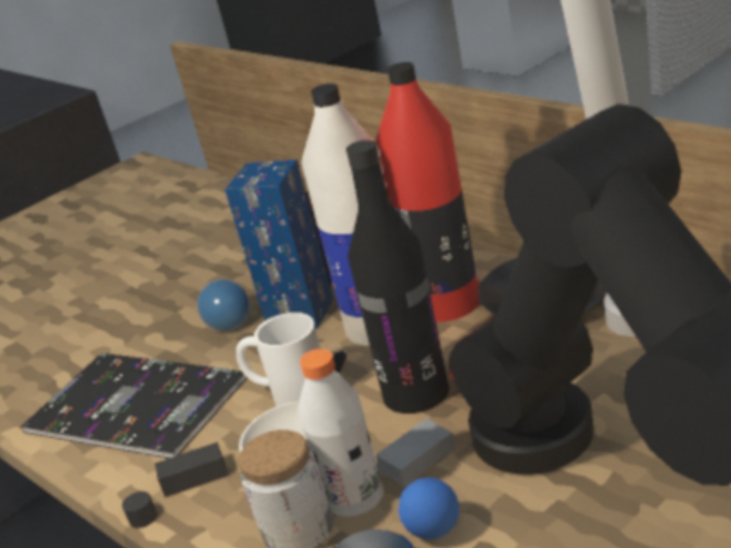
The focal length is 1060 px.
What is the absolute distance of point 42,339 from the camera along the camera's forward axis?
1.46 meters

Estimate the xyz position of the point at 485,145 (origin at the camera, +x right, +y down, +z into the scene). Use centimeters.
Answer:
(17.4, -18.6, 152.5)

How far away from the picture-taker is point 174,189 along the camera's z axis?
71.77 inches

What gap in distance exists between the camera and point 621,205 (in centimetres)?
75.3

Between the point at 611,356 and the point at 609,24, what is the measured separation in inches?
14.58

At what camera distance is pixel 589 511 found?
3.150ft

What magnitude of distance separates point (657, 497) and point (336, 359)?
44.1cm

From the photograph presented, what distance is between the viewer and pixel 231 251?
1.58 meters

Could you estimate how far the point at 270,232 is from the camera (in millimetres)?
1279

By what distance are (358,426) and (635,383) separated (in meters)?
0.38

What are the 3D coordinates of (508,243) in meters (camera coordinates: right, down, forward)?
(0.216, -0.047, 1.591)

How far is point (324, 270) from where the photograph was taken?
136.8cm

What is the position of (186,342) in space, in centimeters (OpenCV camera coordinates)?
(-22.9, 8.9, 137.6)

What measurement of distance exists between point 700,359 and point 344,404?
1.400 feet

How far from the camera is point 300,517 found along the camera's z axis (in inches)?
38.08

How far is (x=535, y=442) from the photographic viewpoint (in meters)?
1.01
